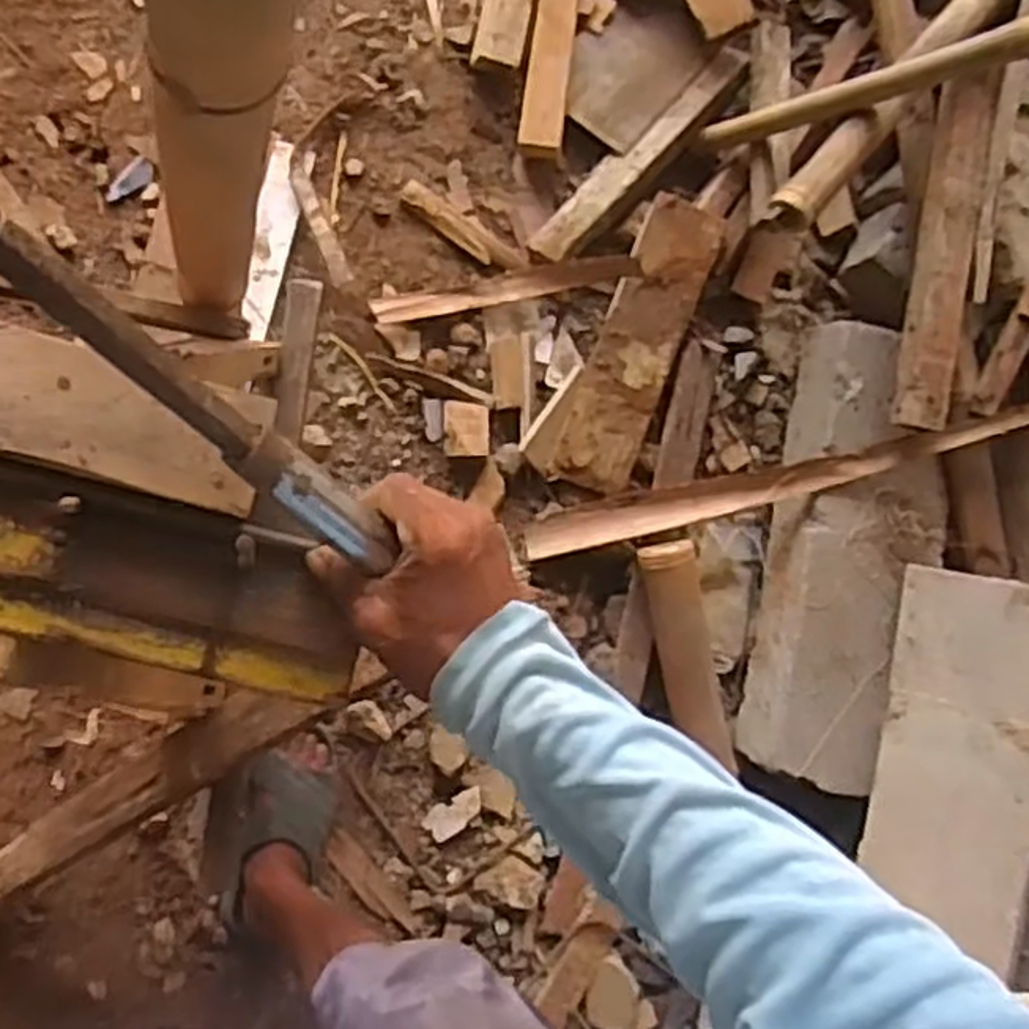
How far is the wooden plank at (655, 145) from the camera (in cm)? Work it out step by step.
Endpoints: (740, 50), (545, 261)
Physical size ~ 38.1 cm
Size in the image = sqrt((740 - 545)**2 + (261 - 50)**2) = 287 px
Focal length ~ 1020 px
Depth = focal length * physical size / size in the image = 1020 * 38.1 / 287 = 135.4 cm
